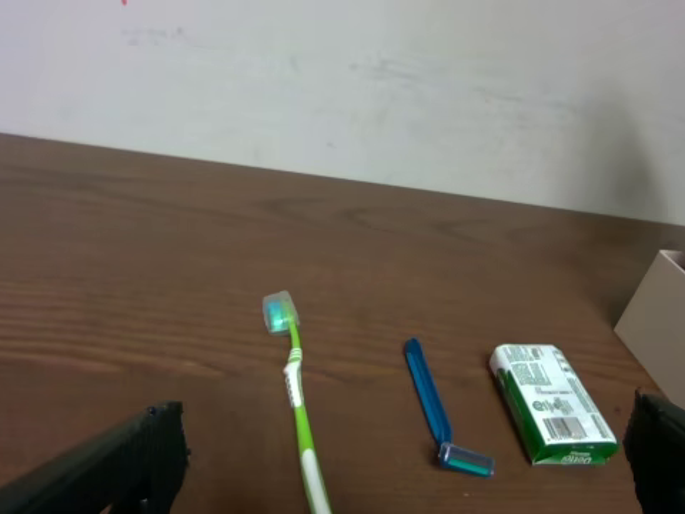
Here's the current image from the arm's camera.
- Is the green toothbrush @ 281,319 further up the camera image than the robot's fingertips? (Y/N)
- Y
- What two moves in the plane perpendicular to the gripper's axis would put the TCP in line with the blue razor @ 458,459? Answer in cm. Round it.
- right 4 cm and down 15 cm
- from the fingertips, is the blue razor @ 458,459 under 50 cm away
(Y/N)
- Y
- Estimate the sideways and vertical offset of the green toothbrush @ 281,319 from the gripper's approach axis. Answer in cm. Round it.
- left 9 cm and down 12 cm
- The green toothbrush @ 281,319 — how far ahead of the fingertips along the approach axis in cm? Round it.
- about 22 cm
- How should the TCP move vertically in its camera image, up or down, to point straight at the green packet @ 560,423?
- down
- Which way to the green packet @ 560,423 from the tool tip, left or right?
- right
